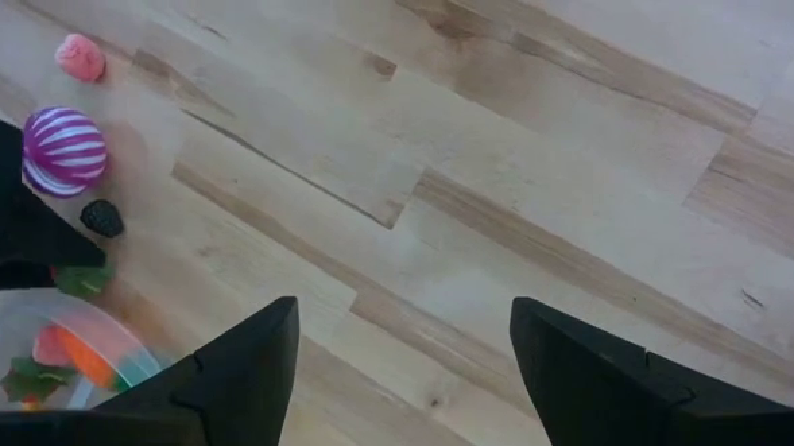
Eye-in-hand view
the purple-and-white striped ball at pixel column 64, row 142 vertical displacement from TCP boresight, wrist camera ... 0.018 m up.
distance camera to the purple-and-white striped ball at pixel column 64, row 142 ... 0.272 m.
lateral move to align with the purple-and-white striped ball at pixel column 64, row 142 ... 0.207 m left.
